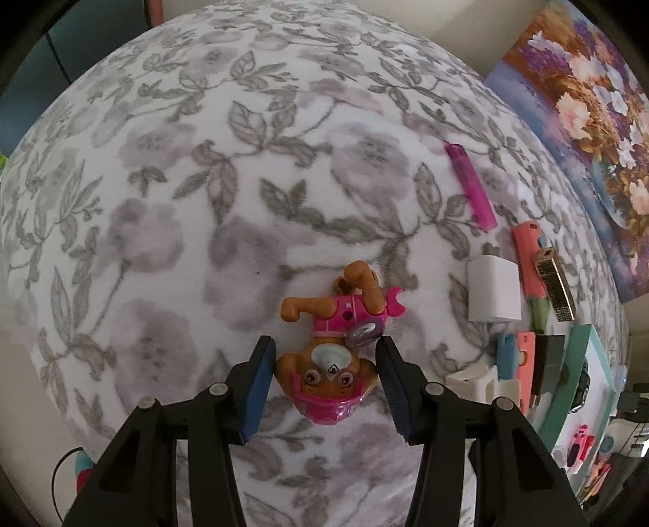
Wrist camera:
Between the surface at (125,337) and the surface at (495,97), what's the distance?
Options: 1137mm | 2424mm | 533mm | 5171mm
533mm

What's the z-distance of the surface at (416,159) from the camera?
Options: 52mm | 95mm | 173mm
173mm

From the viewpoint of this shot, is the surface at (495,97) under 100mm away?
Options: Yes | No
No

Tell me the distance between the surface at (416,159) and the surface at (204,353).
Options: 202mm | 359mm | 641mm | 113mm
202mm

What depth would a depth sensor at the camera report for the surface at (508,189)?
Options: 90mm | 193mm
193mm

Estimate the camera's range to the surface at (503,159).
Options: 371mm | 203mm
203mm

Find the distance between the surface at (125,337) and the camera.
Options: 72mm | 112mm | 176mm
112mm

